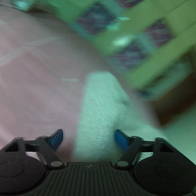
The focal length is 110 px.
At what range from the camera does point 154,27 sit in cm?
126.6

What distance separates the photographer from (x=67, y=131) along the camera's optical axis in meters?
0.195

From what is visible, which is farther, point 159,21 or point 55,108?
point 159,21

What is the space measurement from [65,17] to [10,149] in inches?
65.01

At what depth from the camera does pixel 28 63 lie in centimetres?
21.5

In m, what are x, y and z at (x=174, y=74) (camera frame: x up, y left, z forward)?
(0.900, -2.804, 3.372)

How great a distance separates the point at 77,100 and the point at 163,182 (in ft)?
0.834

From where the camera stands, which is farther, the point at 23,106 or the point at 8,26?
the point at 8,26

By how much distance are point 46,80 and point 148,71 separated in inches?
69.91

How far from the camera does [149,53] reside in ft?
4.984

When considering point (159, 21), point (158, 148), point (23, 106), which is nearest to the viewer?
point (158, 148)

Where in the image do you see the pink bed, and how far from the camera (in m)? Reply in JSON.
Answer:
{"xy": [19, 90], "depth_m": 0.161}

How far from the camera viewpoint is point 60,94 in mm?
242

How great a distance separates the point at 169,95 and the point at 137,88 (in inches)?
53.28

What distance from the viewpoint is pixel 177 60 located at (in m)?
1.847

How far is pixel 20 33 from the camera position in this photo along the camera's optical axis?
0.814 ft

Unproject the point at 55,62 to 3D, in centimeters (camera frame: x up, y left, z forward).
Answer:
(10.6, 12.3, 30.4)

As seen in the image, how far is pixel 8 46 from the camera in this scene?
0.615 ft
